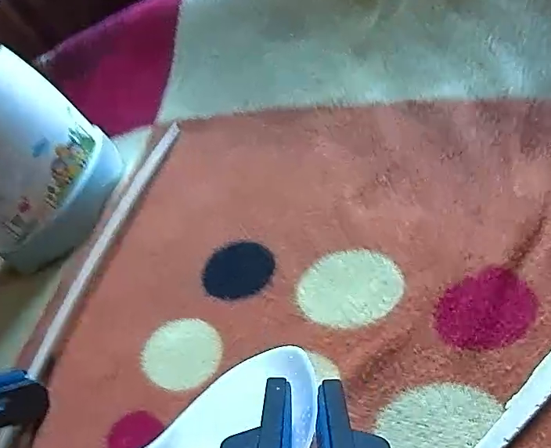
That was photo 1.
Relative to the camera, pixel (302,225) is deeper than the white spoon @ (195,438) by 4.6cm.
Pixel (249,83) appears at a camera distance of 25.9cm.
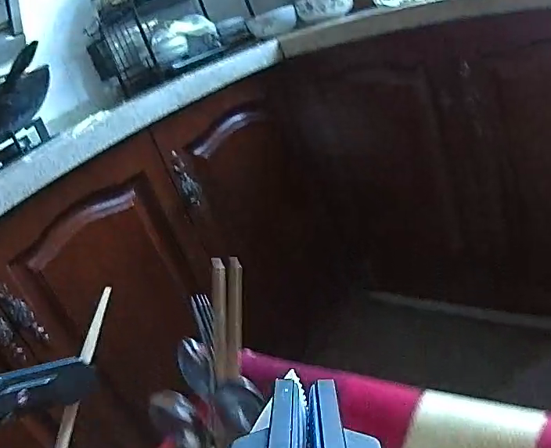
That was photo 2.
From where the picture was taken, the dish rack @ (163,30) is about 125.2cm away.
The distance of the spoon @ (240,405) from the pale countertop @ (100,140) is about 65.7cm.
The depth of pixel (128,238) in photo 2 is 85.2cm.
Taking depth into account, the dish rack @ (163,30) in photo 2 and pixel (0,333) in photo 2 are 92.3cm apart.
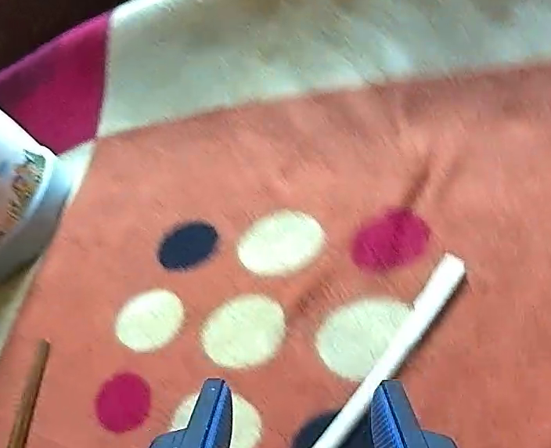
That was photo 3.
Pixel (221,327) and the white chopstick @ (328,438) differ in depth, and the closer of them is the white chopstick @ (328,438).
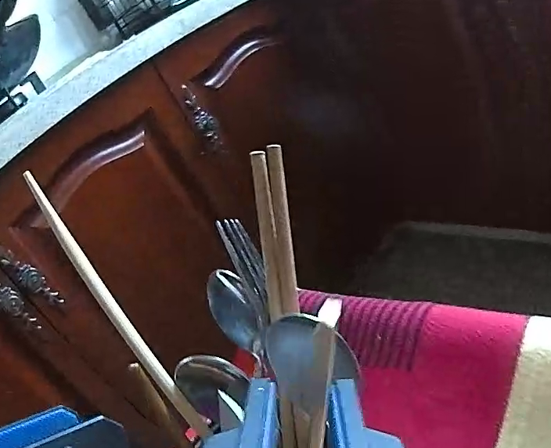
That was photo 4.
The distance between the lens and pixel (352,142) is 113.4cm.
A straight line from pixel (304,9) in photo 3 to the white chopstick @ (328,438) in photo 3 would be 22.1cm long.
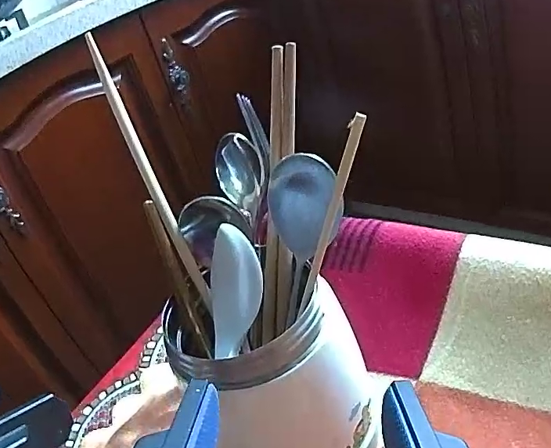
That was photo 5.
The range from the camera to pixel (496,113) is 90.6cm.
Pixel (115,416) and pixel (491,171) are 92.7cm apart.
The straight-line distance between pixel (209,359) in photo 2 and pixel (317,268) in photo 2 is 97.4cm.
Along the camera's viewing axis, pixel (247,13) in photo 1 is 26.4cm out.
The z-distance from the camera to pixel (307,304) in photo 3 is 18.8cm.
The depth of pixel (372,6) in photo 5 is 93.4cm.
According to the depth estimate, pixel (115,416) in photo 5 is 35.7cm from the camera.
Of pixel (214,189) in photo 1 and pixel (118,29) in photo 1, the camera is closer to pixel (214,189) in photo 1.
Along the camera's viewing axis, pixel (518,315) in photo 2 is 103.6cm out.
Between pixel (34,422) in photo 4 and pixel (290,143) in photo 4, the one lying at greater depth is pixel (290,143) in photo 4.
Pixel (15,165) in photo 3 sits 27.4cm from the camera.
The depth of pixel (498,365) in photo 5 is 27.5cm.
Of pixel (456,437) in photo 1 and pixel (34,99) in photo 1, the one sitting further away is pixel (34,99) in photo 1.
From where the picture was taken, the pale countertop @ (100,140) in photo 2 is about 78.3cm away.
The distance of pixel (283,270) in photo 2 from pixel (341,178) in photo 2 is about 26.4cm.
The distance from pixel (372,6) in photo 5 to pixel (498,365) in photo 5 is 86.0cm.
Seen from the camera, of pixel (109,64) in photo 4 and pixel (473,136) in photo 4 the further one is pixel (473,136) in photo 4.
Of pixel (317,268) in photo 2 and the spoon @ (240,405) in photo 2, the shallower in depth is the spoon @ (240,405) in photo 2.
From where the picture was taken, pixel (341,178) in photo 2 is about 117.1cm away.
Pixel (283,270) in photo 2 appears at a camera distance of 114.8cm.
